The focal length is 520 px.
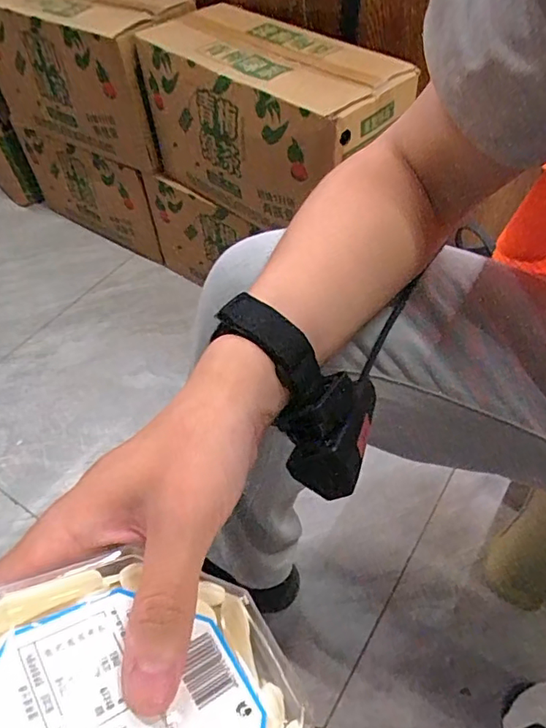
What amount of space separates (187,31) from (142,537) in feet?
2.571

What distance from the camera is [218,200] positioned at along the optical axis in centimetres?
85.1

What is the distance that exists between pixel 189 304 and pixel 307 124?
1.639 ft

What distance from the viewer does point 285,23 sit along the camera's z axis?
2.501 feet

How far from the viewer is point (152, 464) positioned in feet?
0.674

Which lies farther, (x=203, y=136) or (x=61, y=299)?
(x=61, y=299)

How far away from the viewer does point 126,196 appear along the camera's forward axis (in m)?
1.043

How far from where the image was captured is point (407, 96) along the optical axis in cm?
67.0

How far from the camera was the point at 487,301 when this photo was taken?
0.391 meters

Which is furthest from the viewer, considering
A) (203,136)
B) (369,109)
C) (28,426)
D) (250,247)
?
(28,426)

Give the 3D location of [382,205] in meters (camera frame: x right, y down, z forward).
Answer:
(0.068, -0.098, 0.321)

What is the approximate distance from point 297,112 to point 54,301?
0.679 metres

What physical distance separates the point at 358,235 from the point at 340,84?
0.430 meters

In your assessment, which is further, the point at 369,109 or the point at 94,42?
the point at 94,42

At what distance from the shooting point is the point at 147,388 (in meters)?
0.935

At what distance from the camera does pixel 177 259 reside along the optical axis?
105.7 centimetres

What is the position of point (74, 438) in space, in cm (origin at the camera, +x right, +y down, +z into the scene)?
(-32.4, 12.3, 87.5)

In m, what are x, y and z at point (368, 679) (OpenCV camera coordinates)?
(0.116, 0.384, 0.623)

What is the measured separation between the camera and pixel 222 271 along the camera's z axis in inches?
15.67

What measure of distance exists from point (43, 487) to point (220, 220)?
51.1 cm

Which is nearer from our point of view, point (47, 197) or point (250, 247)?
point (250, 247)

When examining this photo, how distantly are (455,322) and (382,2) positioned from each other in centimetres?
57.1

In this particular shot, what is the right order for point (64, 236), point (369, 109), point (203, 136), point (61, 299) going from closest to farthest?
1. point (369, 109)
2. point (203, 136)
3. point (61, 299)
4. point (64, 236)
